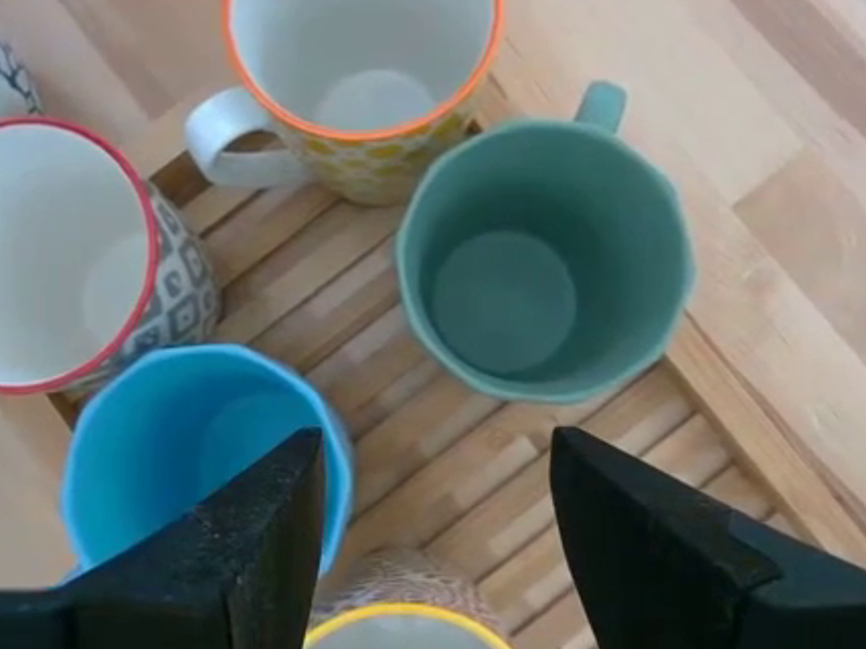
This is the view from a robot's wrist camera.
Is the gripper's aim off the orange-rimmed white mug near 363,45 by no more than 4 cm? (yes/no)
no
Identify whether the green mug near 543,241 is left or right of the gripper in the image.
Right, I think.
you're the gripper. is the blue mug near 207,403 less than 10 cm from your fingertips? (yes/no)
no
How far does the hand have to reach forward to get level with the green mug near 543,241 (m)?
Roughly 0.19 m ahead of the tips.
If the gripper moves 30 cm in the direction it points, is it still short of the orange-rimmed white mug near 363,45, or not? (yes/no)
no
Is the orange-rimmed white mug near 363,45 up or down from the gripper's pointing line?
Move the gripper up.
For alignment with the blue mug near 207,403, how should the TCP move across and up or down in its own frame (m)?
You'd move 0.08 m left and 0.06 m down.
